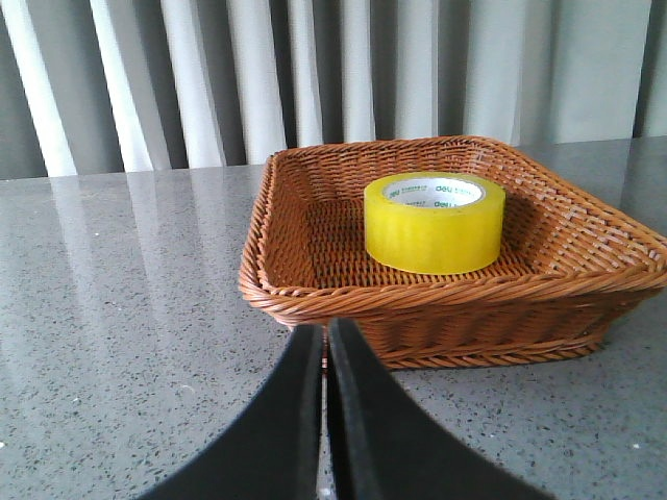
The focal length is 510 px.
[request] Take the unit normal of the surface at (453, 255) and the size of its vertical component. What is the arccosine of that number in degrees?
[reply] 88
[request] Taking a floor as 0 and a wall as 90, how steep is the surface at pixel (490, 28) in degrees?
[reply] 86
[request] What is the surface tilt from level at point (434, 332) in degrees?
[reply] 63
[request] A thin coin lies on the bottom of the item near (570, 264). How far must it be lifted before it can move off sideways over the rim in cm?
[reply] 6.0
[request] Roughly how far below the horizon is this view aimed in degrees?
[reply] 25
